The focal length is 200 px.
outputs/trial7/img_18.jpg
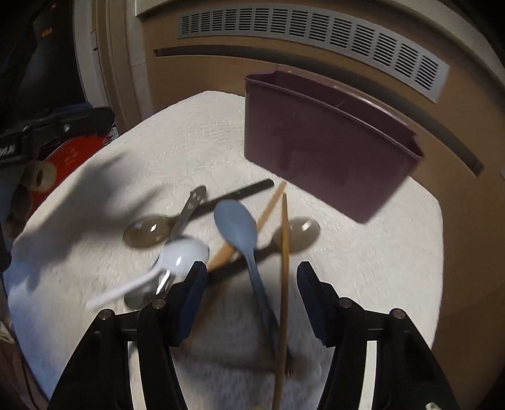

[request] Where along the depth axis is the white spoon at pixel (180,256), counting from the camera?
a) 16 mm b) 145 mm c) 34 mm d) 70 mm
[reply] b)
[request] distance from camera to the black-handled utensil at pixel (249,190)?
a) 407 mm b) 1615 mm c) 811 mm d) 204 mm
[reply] d)
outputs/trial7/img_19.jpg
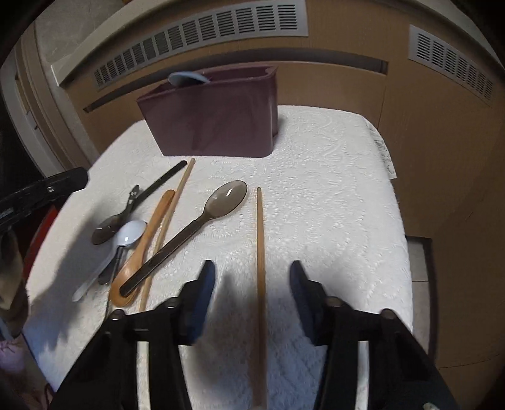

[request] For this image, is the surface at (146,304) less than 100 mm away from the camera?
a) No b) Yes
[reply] a)
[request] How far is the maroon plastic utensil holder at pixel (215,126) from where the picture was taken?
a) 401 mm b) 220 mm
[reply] b)
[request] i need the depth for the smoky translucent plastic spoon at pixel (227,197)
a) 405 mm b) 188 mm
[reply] b)
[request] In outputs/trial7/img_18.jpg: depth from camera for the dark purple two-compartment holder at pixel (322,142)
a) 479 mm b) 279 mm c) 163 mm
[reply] c)
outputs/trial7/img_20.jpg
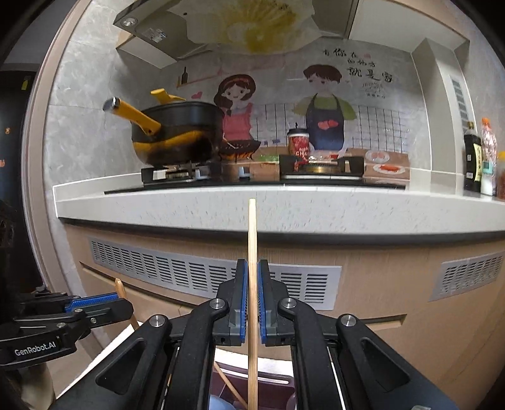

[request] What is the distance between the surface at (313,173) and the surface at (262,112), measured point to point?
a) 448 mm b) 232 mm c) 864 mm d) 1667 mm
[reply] a)
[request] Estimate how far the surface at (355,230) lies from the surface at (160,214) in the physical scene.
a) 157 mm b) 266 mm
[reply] b)
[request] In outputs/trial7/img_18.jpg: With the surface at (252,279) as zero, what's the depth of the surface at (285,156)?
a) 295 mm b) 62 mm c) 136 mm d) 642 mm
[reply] b)
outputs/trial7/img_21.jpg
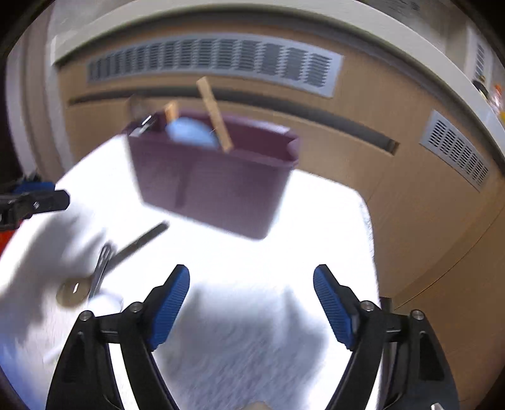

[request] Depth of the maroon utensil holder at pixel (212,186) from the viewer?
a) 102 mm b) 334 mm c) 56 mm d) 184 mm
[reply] d)
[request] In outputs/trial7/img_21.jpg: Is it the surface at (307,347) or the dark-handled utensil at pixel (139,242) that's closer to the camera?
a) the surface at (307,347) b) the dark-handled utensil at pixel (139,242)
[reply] a)
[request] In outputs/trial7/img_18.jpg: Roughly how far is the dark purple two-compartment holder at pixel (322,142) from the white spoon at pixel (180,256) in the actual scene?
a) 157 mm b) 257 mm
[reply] a)
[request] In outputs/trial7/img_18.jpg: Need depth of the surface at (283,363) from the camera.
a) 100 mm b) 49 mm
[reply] a)
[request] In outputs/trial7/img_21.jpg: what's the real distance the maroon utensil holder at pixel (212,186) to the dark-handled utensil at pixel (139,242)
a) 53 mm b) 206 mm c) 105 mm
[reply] c)
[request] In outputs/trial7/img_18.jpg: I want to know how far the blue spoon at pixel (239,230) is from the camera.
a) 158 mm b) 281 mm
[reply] a)
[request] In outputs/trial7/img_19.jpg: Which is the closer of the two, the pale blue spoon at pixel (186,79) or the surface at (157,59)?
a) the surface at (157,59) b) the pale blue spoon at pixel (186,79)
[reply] b)
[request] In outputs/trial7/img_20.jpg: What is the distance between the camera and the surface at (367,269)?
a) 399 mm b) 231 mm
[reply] b)
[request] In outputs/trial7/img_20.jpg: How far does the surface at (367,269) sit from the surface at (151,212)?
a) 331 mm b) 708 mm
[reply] a)
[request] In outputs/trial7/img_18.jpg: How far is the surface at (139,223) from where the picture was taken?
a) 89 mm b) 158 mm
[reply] b)
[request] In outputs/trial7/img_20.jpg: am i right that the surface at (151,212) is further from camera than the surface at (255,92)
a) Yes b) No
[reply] b)
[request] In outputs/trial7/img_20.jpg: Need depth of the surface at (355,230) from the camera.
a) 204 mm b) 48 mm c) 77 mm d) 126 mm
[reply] a)
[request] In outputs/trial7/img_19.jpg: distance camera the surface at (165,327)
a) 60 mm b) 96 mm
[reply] a)
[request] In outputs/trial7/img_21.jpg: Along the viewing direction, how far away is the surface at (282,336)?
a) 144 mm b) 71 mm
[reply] a)
